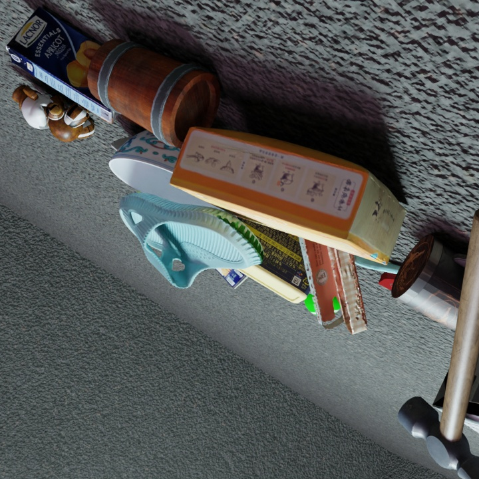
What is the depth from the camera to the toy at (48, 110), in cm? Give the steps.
Opposite edges: (11, 95), (93, 133)
Actual size parallel to the image plane ≈ 13.3 cm
Apparent size = √((93 - 11)² + (133 - 95)²) = 90 px
Focal length ≈ 610 px
Depth = focal length · actual size / apparent size = 610 · 13.3 / 90 = 90.1 cm
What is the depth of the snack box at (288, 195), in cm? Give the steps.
Opposite edges: (179, 153), (401, 226)
Actual size parallel to the image plane ≈ 23.6 cm
Apparent size = √((401 - 179)² + (226 - 153)²) = 234 px
Depth = focal length · actual size / apparent size = 610 · 23.6 / 234 = 61.5 cm
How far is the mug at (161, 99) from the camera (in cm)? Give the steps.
Opposite edges: (87, 71), (215, 117)
Actual size parallel to the image plane ≈ 13.9 cm
Apparent size = √((215 - 87)² + (117 - 71)²) = 136 px
Depth = focal length · actual size / apparent size = 610 · 13.9 / 136 = 62.3 cm
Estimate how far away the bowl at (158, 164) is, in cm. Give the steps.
Opposite edges: (116, 149), (213, 207)
Actual size parallel to the image plane ≈ 13.4 cm
Apparent size = √((213 - 116)² + (207 - 149)²) = 113 px
Depth = focal length · actual size / apparent size = 610 · 13.4 / 113 = 72.3 cm
